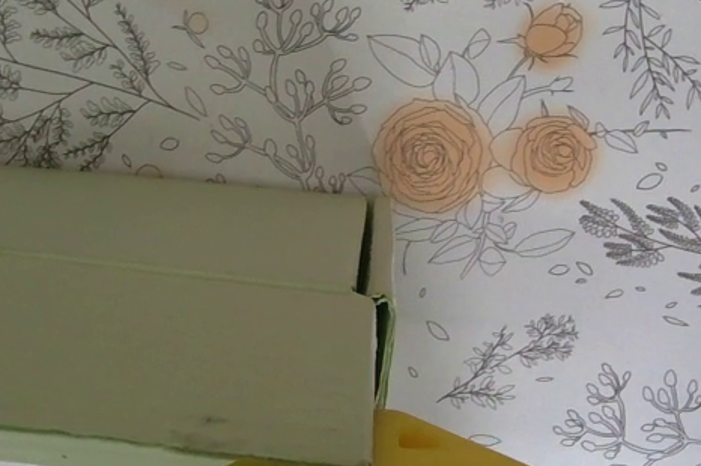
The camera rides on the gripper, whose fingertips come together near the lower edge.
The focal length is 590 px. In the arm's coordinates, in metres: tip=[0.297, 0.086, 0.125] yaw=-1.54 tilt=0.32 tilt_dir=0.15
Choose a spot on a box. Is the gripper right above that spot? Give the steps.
Box: at (106, 322)
Going straight down, the gripper lands at: (374, 283)
Offset right in the picture ~ -0.047 m
Offset up in the picture ~ 0.016 m (measured in the arm's xy plane; from this camera angle, the point appears below the landing spot)
Picture right, in the arm's axes = (cos(yaw), sin(yaw)) = (cos(-1.54), sin(-1.54)) = (0.031, -1.000)
Picture up, in the arm's axes = (-sin(yaw), cos(yaw)) = (1.000, 0.031)
Move = offset right * picture right + offset up * picture up = -0.047 * (0.031, -1.000) + 0.016 * (1.000, 0.031) = (0.015, 0.047) m
Goal = tip + move = (0.297, 0.086) + (0.015, 0.047) = (0.312, 0.133) m
Distance to move = sqrt(0.015**2 + 0.047**2) = 0.049 m
Lined up (within 0.02 m)? 0.049 >= 0.02, so no
